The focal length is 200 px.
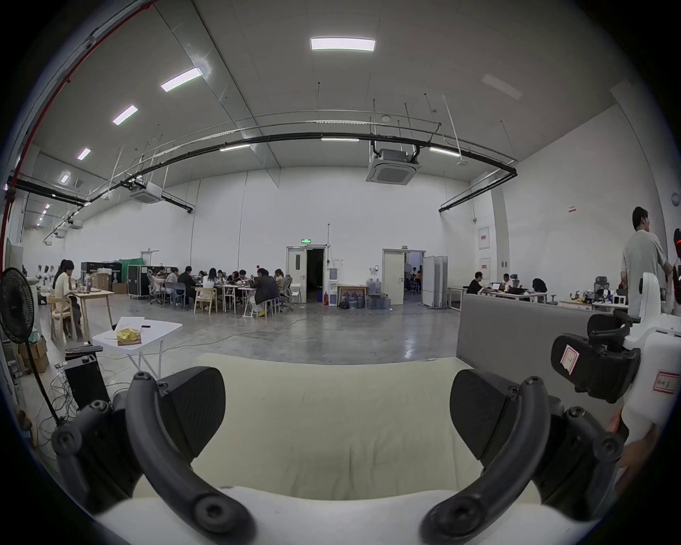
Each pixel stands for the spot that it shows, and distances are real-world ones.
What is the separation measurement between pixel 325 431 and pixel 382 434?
23.1cm

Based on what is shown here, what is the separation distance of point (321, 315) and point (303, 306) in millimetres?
1502

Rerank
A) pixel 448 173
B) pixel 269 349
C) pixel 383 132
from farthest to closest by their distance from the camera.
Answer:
pixel 448 173 → pixel 383 132 → pixel 269 349

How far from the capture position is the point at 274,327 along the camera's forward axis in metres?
3.95

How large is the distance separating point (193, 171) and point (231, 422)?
31.152ft

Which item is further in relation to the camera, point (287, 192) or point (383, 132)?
point (287, 192)

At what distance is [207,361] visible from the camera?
45.68 inches

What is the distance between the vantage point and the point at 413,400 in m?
0.86

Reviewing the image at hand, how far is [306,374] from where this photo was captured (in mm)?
1175

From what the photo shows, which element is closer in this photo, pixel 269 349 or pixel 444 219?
pixel 269 349

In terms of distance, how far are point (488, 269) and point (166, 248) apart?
1391.6cm

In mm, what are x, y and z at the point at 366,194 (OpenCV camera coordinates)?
(1027, -3093, 7444)

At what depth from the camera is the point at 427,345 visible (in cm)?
304.1

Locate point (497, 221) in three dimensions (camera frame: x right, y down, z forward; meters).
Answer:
(6.110, -2.041, 6.167)

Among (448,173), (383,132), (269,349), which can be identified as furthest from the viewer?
(448,173)

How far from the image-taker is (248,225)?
722.0 cm

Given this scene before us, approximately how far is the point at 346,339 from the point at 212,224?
7.28 metres

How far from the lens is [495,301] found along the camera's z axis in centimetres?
98.8

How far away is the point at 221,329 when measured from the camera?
343.4cm

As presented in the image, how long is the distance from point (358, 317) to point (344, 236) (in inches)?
129.61

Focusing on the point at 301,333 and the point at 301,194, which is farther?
the point at 301,194

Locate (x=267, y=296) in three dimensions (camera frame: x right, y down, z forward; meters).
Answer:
(-1.800, 0.573, 4.722)

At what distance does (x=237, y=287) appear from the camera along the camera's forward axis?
4.77 m
